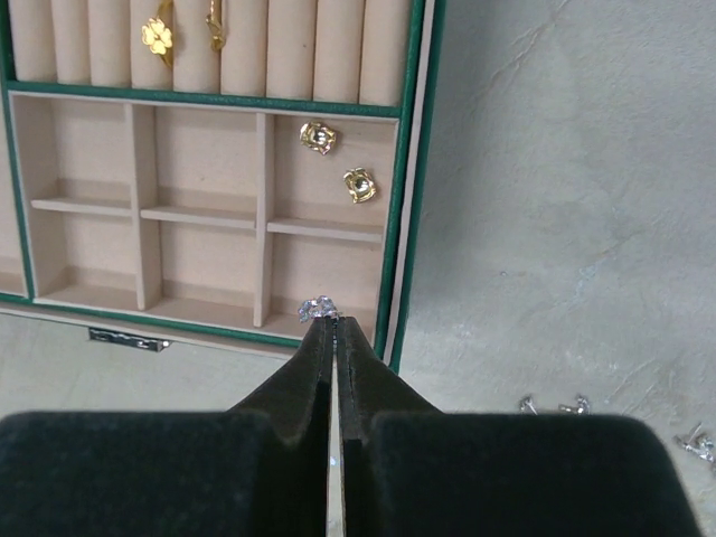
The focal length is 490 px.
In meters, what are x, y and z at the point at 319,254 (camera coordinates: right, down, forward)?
(-0.015, -0.005, 0.189)

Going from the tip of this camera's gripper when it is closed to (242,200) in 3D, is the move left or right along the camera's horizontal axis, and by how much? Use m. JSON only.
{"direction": "left", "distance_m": 0.038}

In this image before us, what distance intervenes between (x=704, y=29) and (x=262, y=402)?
21.3 centimetres

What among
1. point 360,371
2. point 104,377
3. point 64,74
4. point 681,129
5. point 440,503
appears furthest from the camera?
point 104,377

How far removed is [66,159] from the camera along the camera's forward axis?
193 mm

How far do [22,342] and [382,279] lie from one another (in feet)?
0.77

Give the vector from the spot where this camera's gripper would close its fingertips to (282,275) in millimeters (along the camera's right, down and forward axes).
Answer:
(-23, -15, 45)

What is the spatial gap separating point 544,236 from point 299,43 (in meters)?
0.13

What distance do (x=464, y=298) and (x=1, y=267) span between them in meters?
0.21

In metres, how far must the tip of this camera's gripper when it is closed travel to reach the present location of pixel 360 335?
0.03

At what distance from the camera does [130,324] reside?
0.19 meters

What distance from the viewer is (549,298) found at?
0.736ft

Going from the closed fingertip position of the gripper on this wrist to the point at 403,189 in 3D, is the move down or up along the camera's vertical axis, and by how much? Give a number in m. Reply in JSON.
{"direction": "up", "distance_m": 0.044}

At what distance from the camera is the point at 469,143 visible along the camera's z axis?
0.692 ft

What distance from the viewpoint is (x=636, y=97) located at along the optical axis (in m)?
0.20

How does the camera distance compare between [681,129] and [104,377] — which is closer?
[681,129]

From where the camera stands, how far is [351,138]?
0.17 metres

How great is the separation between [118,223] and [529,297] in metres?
0.18

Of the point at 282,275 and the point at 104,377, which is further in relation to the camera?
the point at 104,377

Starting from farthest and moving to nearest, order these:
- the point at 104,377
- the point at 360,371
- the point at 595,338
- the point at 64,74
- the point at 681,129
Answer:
the point at 104,377
the point at 595,338
the point at 681,129
the point at 64,74
the point at 360,371

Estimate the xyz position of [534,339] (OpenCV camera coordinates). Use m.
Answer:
(0.083, 0.034, 0.231)

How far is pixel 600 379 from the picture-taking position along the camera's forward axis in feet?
0.76

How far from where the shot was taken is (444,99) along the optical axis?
207 mm

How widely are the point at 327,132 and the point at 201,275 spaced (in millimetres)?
79

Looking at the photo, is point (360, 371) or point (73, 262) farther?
point (73, 262)

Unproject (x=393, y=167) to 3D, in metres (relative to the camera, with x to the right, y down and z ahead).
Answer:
(0.011, -0.033, 0.161)

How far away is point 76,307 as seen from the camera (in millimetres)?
193
